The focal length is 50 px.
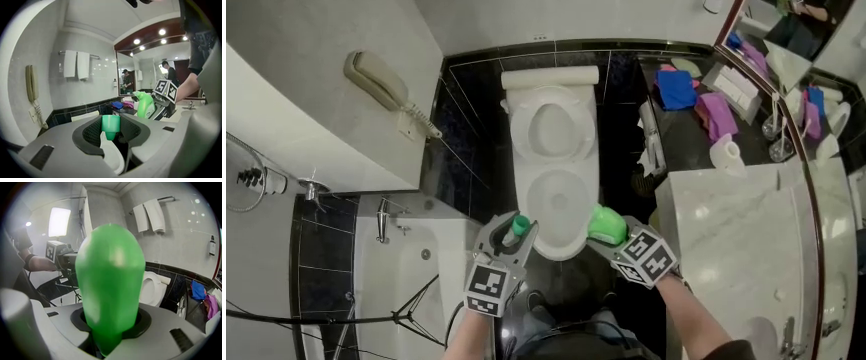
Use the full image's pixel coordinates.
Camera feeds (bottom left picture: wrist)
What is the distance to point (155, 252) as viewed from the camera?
0.513 m

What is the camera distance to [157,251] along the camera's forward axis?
1.578 ft

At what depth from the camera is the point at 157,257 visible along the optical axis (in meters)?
0.509

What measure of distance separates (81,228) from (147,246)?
1186mm

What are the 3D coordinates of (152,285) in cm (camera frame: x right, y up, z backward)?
(45.8, -15.2, -49.5)

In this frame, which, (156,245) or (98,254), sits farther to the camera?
(156,245)

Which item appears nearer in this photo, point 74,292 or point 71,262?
point 71,262

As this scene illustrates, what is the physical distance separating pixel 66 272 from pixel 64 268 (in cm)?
1.8

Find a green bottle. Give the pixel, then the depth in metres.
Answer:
(110,286), 0.048 metres

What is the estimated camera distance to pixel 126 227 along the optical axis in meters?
0.652

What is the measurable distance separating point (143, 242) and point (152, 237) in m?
0.141

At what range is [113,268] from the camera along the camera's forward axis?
0.153 ft

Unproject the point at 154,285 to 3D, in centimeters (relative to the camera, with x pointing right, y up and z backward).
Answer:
(46.3, -14.6, -46.6)

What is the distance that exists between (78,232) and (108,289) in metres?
1.214

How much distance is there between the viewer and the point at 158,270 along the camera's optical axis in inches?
21.74

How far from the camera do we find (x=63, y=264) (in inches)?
5.82

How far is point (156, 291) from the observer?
16.71 inches
